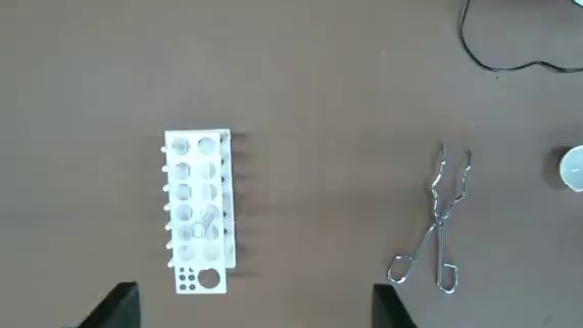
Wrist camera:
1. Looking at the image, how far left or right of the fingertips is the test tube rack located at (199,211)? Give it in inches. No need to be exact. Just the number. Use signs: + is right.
-4
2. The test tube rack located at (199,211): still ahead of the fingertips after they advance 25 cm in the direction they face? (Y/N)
Y
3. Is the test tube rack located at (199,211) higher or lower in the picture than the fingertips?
higher
